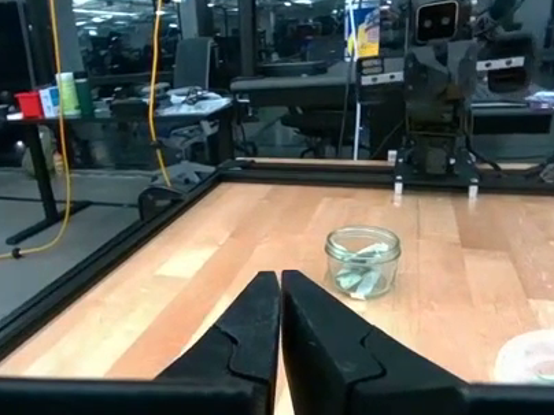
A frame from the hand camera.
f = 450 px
1. Let me know the depth of pixel (19, 25). No need to be exact.
3817 mm.
2. Given pixel (396, 204) and pixel (55, 163), return the one closer to the camera.
Closer: pixel (396, 204)
3. For the log: distance between pixel (396, 204) and pixel (55, 163)? No need to be exact.
3264 mm or so.
